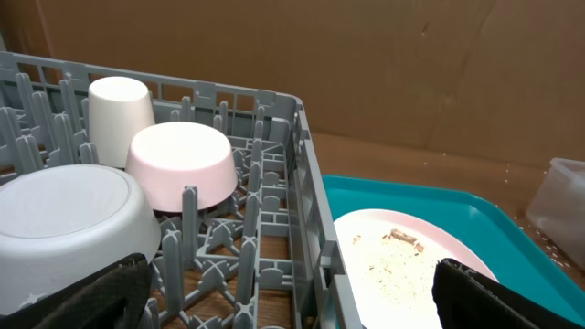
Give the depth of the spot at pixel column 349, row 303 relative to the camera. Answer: About 164 mm.
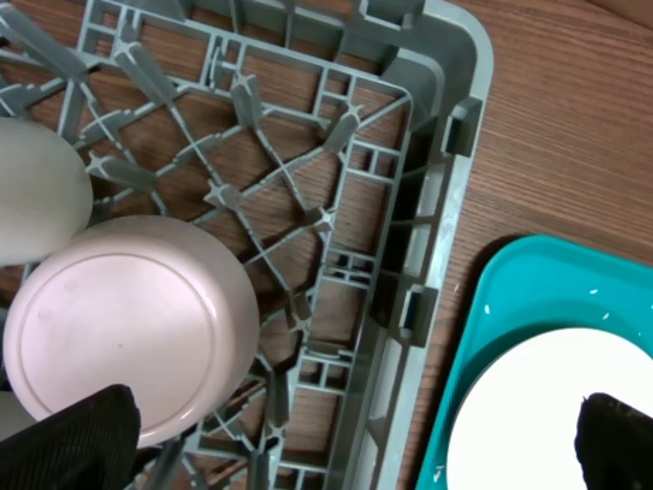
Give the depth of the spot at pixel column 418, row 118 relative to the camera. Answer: About 290 mm.
